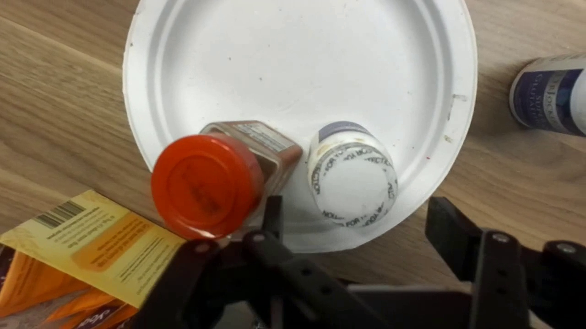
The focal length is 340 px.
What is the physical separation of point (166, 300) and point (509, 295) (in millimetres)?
88

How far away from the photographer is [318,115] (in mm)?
231

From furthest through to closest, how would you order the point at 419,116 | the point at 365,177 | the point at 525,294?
the point at 419,116 → the point at 365,177 → the point at 525,294

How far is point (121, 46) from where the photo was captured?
227mm

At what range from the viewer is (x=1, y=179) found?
254 millimetres

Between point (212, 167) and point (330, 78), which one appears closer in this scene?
point (212, 167)

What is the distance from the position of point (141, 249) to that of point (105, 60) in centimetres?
13.1

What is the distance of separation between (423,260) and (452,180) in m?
0.065

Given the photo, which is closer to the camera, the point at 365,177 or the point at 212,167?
the point at 212,167

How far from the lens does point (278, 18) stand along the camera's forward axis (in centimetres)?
21.8

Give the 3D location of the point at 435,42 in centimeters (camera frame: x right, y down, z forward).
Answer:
(8.6, -7.7, 20.7)

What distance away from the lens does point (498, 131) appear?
0.751ft

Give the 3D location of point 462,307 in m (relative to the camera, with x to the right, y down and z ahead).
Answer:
(0.044, 0.037, 0.089)

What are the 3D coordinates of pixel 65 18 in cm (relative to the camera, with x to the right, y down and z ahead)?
(-15.3, -9.9, 22.5)

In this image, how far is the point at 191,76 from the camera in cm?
22.8

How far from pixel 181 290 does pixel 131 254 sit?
143mm

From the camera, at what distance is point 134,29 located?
207 mm

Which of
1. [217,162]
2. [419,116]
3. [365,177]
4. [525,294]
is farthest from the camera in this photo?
[419,116]

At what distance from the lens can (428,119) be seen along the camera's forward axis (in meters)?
0.218

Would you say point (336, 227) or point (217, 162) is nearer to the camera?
point (217, 162)

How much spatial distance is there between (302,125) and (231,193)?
114mm

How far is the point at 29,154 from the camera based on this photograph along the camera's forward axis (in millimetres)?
249

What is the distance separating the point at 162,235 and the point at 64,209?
2.50 inches
